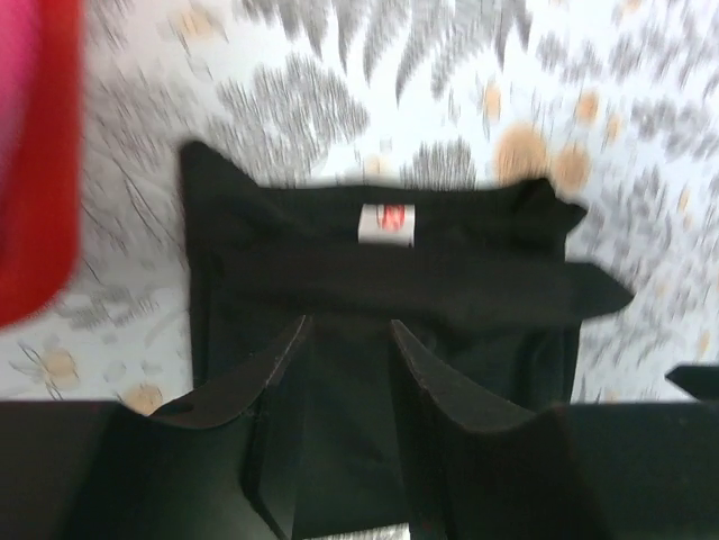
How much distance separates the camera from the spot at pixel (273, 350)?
11.0 centimeters
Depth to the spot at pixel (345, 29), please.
19.8 centimeters
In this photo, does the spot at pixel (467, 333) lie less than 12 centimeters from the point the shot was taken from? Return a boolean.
false
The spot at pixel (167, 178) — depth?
18.3 centimeters
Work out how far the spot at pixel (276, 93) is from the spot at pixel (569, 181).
18.8 centimeters
